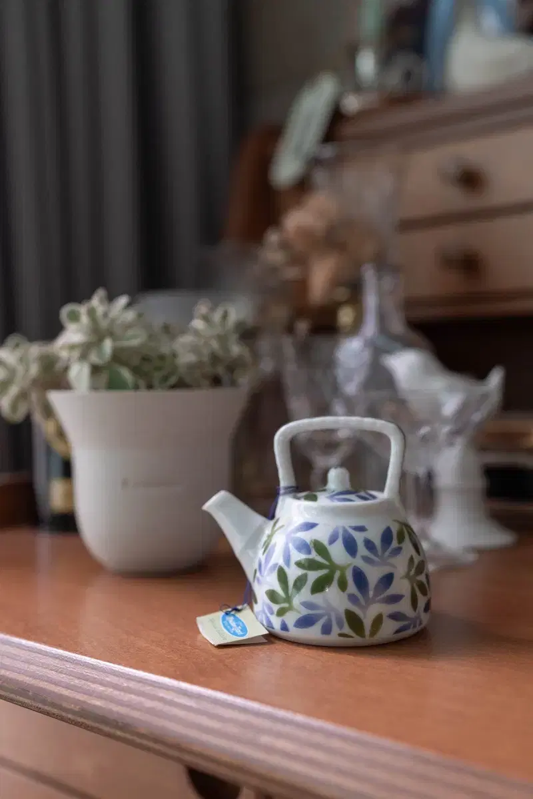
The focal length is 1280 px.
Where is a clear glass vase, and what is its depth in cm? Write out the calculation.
Position in the image: (375, 279)
Edges: (360, 150), (377, 486)
Apparent size = √((377 − 360)² + (486 − 150)²) = 336 px
Actual size ≈ 25.7 cm
Depth = focal length × actual size ÷ apparent size = 1280 × 25.7 ÷ 336 = 97.9 cm
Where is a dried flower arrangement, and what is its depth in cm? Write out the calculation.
Position in the image: (319, 245)
Edges: (260, 256), (380, 236)
Apparent size = √((380 − 260)² + (256 − 236)²) = 122 px
Actual size ≈ 10.0 cm
Depth = focal length × actual size ÷ apparent size = 1280 × 10.0 ÷ 122 = 104.9 cm
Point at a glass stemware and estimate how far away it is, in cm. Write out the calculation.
Position in the image: (418, 463)
Edges: (394, 390), (445, 566)
Apparent size = √((445 − 394)² + (566 − 390)²) = 183 px
Actual size ≈ 12.2 cm
Depth = focal length × actual size ÷ apparent size = 1280 × 12.2 ÷ 183 = 85.3 cm
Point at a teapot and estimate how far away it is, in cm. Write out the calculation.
Position in the image: (332, 550)
Edges: (274, 437), (384, 642)
Apparent size = √((384 − 274)² + (642 − 437)²) = 233 px
Actual size ≈ 12.2 cm
Depth = focal length × actual size ÷ apparent size = 1280 × 12.2 ÷ 233 = 67.0 cm
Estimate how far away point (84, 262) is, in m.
1.294
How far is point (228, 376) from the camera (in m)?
0.858
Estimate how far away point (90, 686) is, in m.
0.636
